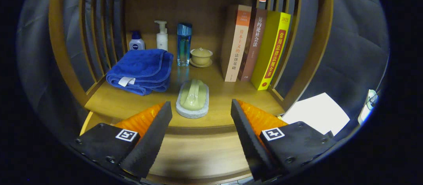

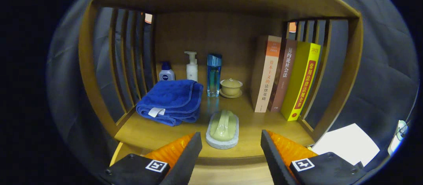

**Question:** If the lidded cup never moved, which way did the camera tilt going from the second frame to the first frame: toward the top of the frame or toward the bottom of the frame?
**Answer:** toward the bottom of the frame

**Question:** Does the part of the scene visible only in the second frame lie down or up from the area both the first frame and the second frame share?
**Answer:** up

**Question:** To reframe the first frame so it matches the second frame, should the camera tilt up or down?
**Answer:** up

